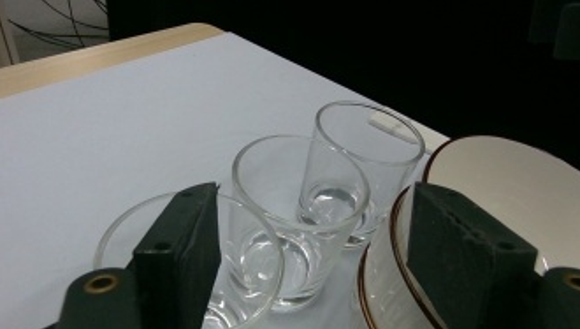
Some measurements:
The spot at pixel (6, 46) sits 145.5 cm from the camera.
The camera sees the spot at pixel (102, 192) at a depth of 27.8 cm.
The spot at pixel (160, 11) is more remote from the camera than the spot at pixel (276, 259) by 128.2 cm.
The distance separating the spot at pixel (102, 192) and the spot at pixel (16, 99) is roughly 15.3 cm.
The spot at pixel (16, 99) lies at roughly 34.5 cm from the camera.
The vector from the spot at pixel (276, 259) to the spot at pixel (160, 11) has a length of 150.0 cm.
